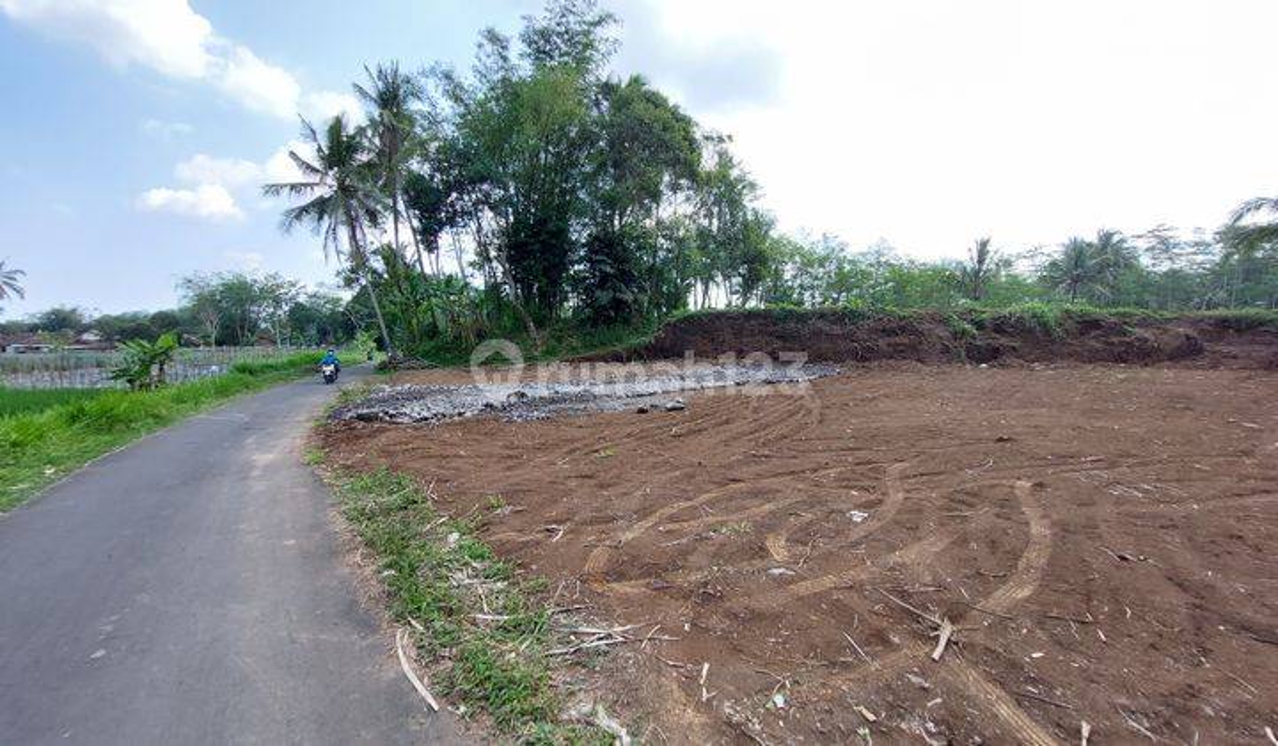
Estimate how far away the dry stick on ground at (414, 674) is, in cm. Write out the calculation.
Endpoints: (395, 630), (435, 712)
Actual size ~ 39.6 cm
Size in pixels = sqrt((435 - 395)**2 + (712 - 630)**2) = 91 px
Focal length ~ 520 px
Distance from the camera = focal length * actual size / size in pixels = 520 * 39.6 / 91 = 226.3 cm
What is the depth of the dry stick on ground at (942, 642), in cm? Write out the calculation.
Endpoints: (949, 621), (936, 661)
Actual size ~ 19.0 cm
Size in pixels = sqrt((949 - 936)**2 + (661 - 621)**2) = 42 px
Distance from the camera = focal length * actual size / size in pixels = 520 * 19.0 / 42 = 235.2 cm
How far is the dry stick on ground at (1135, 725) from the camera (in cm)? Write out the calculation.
Endpoints: (1118, 710), (1157, 741)
Actual size ~ 17.9 cm
Size in pixels = sqrt((1157 - 1118)**2 + (741 - 710)**2) = 50 px
Distance from the camera = focal length * actual size / size in pixels = 520 * 17.9 / 50 = 186.2 cm
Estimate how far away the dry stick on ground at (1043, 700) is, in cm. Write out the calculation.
Endpoints: (1019, 693), (1073, 706)
Actual size ~ 21.2 cm
Size in pixels = sqrt((1073 - 1019)**2 + (706 - 693)**2) = 56 px
Distance from the camera = focal length * actual size / size in pixels = 520 * 21.2 / 56 = 196.9 cm
